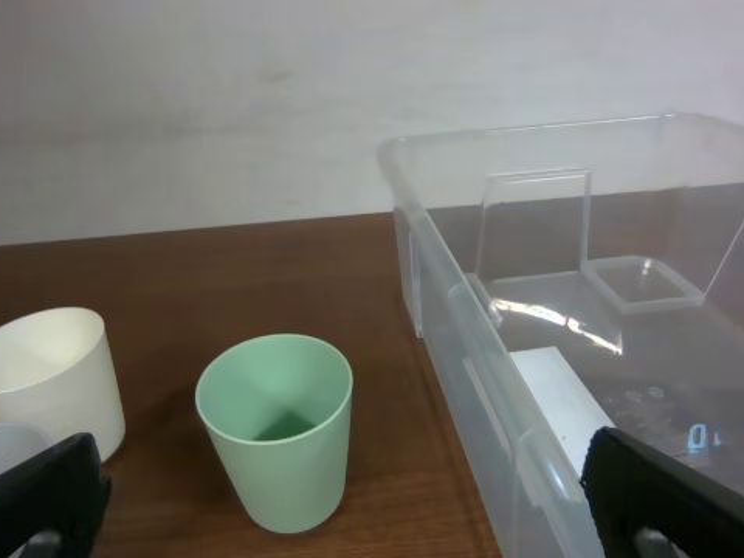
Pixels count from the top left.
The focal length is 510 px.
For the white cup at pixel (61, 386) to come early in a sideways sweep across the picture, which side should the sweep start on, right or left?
left
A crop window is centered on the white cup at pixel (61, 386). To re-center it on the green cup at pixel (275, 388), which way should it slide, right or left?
right
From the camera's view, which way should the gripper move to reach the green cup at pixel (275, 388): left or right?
left
